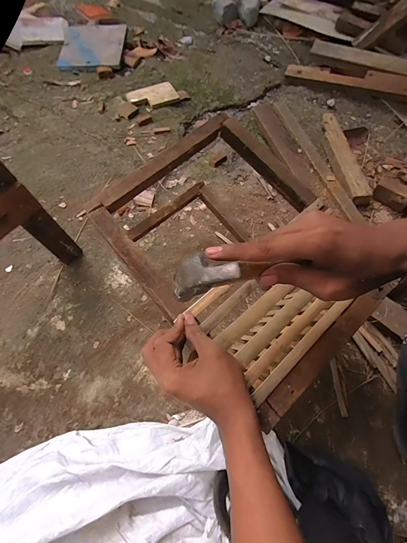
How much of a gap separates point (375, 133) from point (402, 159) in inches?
5.28

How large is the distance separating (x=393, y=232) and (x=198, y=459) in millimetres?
482

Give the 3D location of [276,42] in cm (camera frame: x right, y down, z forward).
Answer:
(29.1, -90.8, 112.7)

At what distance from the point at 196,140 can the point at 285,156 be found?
1.657 feet

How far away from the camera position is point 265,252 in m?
0.227

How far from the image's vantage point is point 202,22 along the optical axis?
124.1 centimetres

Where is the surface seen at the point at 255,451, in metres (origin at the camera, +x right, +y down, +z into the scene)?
(0.051, 0.176, 0.269)

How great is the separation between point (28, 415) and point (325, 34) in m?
1.522

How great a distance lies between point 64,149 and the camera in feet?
3.139

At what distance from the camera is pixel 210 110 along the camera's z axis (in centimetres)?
102.8

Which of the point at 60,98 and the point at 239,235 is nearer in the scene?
the point at 239,235

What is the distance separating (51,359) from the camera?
0.668m

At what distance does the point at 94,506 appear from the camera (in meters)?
0.457

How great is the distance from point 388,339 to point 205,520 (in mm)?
538

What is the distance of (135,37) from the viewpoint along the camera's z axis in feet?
3.870

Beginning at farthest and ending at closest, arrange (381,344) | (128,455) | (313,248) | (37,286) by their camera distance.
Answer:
1. (37,286)
2. (381,344)
3. (128,455)
4. (313,248)

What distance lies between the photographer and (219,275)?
206 millimetres

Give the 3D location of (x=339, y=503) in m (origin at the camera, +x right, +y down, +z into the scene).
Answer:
(0.223, 0.378, 0.442)

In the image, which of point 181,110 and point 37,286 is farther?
point 181,110

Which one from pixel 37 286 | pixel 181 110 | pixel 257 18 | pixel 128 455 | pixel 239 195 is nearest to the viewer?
pixel 128 455

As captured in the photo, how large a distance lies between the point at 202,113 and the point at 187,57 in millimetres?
306

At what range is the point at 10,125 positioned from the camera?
40.60 inches

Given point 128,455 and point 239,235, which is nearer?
point 128,455
